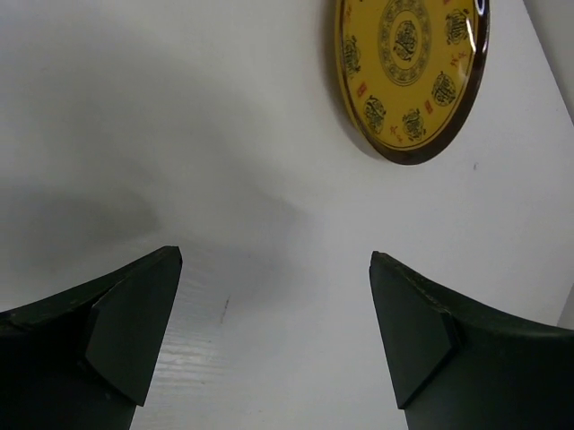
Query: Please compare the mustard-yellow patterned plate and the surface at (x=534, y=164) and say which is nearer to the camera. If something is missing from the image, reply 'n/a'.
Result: the mustard-yellow patterned plate
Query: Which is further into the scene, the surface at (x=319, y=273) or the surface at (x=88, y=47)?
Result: the surface at (x=319, y=273)
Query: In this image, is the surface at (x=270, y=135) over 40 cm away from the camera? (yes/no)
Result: no
